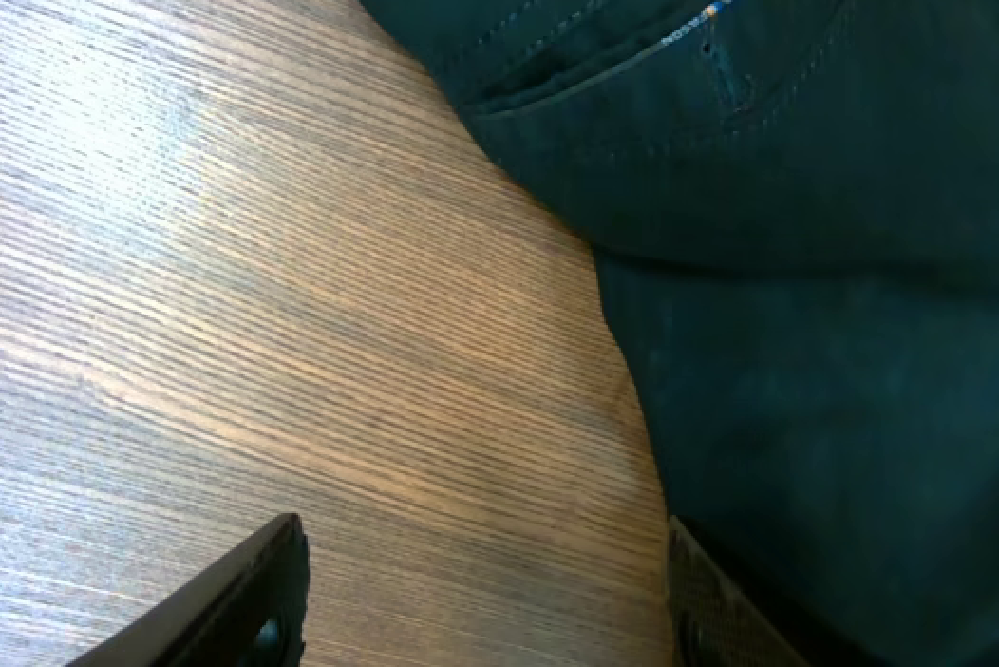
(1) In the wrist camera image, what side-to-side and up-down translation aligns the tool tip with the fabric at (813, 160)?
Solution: Jog 7.7 cm to the right and 4.4 cm up.
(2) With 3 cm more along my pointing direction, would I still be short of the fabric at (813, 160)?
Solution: yep
